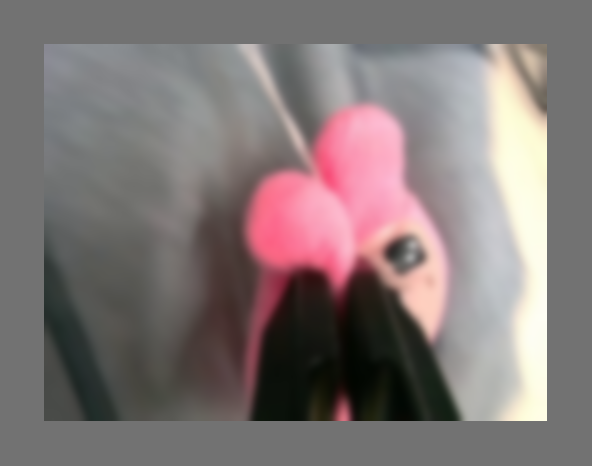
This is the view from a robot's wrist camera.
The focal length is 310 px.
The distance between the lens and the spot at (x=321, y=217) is 7.4 cm.
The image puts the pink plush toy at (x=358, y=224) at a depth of 9.4 cm.
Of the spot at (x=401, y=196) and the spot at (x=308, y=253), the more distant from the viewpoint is the spot at (x=401, y=196).
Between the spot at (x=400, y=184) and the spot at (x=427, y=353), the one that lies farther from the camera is the spot at (x=400, y=184).
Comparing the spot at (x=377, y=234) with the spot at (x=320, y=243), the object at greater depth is the spot at (x=377, y=234).
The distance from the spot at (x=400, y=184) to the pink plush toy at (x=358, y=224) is 2.1 cm.
